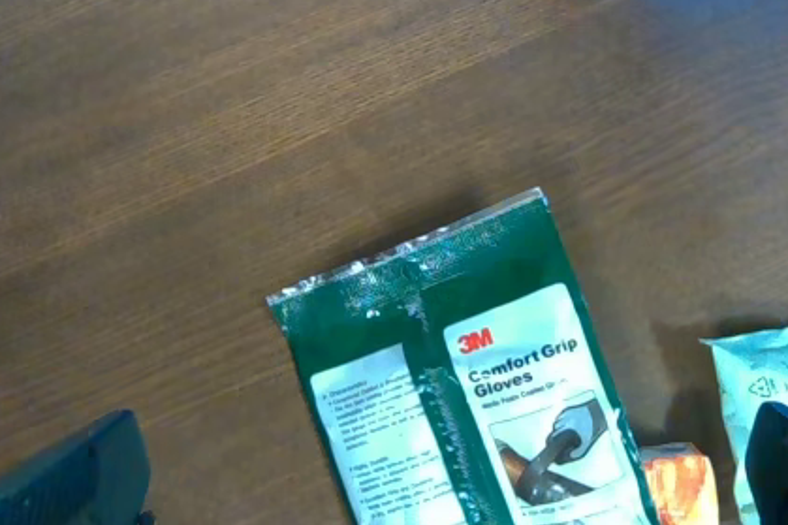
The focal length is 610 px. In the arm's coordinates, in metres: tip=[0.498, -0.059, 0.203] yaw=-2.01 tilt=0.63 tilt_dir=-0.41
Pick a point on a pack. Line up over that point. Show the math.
Pack: pixel (472, 424)
Going straight down, the gripper lands at: (455, 368)
Error right in the image ≈ 0.008 m
Error up in the image ≈ -0.024 m
Image right, in the arm's axes = (cos(yaw), sin(yaw)) = (cos(-2.01), sin(-2.01)) = (-0.425, -0.905)
Image up, in the arm's axes = (-sin(yaw), cos(yaw)) = (0.905, -0.425)
Move = error right * image right + error up * image up = 0.008 * (-0.425, -0.905) + (-0.024) * (0.905, -0.425) = (-0.025, 0.003) m
New position = tip + move = (0.498, -0.059) + (-0.025, 0.003) = (0.473, -0.056) m
Length of the move = sqrt((-0.025)^2 + 0.003^2) = 0.025 m
Already lined up (within 0.02 m)? 0.025 >= 0.02, so no
